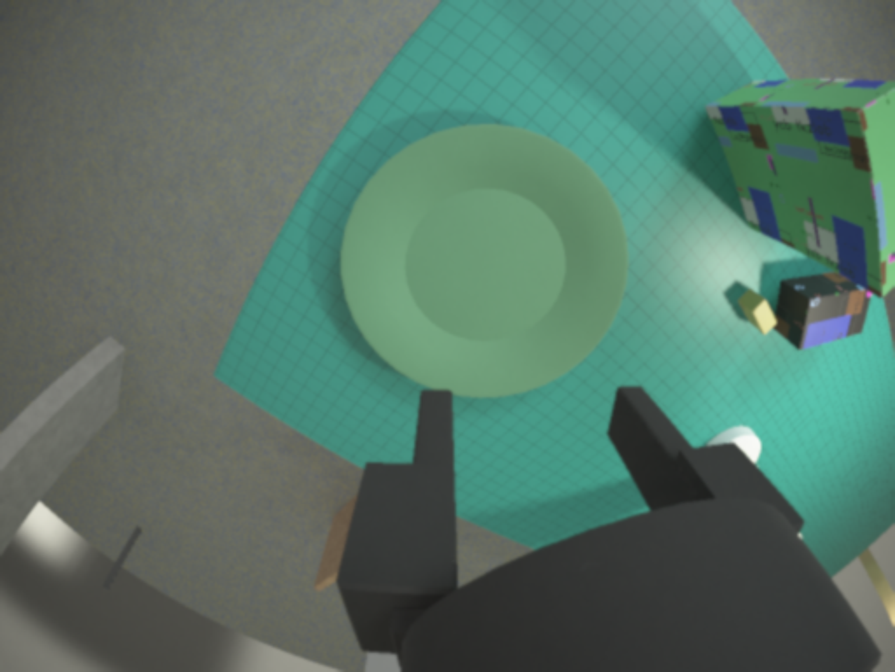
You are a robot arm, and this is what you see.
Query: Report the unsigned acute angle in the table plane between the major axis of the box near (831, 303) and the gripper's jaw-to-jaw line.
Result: 11°
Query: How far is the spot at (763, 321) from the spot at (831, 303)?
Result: 8.1 cm
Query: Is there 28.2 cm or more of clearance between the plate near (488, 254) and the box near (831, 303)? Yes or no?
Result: no
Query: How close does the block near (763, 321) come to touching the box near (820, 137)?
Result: 5.9 cm
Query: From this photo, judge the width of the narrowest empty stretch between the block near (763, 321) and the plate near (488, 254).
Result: 13.4 cm
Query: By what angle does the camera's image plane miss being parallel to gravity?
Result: 62°
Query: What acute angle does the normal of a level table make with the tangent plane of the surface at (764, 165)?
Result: 0°
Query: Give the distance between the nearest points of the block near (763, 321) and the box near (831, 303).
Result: 2.0 cm
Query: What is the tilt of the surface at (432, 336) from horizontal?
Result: 20°
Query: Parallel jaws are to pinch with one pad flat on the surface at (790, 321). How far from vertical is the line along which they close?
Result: 90°
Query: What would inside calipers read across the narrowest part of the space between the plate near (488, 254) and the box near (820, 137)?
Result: 11.6 cm
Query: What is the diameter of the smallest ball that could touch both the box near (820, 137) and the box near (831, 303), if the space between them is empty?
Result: 6.9 cm
